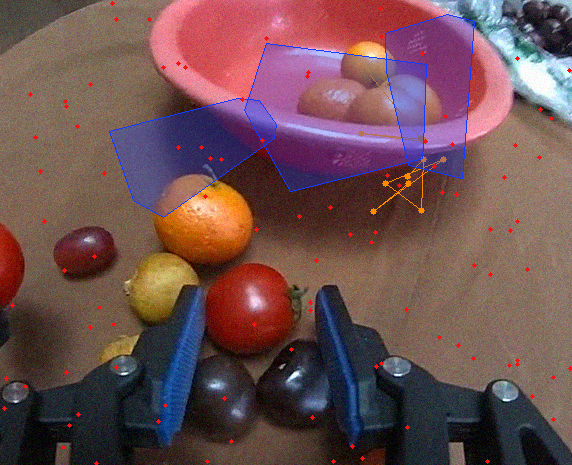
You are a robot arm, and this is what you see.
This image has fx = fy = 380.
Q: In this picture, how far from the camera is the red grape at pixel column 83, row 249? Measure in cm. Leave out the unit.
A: 13.8
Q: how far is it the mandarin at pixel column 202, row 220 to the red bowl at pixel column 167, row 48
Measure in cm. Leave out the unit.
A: 8.6
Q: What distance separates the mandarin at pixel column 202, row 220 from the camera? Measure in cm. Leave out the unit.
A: 13.4
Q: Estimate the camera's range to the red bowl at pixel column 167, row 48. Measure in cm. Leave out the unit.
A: 15.2
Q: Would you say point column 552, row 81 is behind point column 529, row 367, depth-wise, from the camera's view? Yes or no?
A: yes
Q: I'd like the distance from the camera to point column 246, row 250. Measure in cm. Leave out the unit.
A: 16.2
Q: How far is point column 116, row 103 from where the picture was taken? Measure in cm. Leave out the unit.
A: 21.5
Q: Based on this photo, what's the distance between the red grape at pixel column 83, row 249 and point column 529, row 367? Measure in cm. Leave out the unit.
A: 20.1
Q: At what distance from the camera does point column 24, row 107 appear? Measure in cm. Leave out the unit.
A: 21.1
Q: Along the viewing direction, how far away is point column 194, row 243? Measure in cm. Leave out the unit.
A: 13.5
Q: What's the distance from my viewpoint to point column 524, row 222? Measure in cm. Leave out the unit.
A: 18.2
